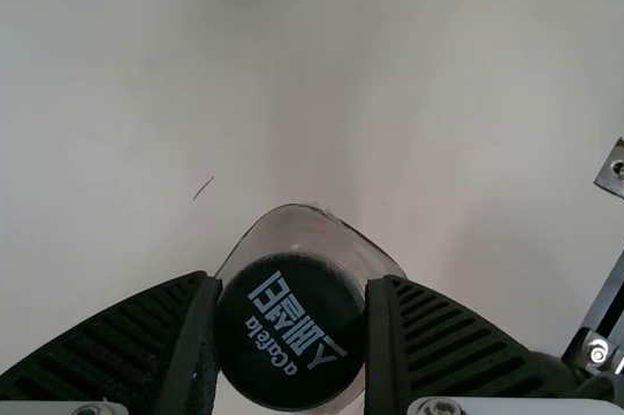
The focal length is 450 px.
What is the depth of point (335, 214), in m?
0.324
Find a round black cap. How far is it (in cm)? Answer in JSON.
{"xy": [288, 314], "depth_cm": 11.4}
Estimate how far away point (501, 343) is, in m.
0.093
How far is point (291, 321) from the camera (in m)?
0.114
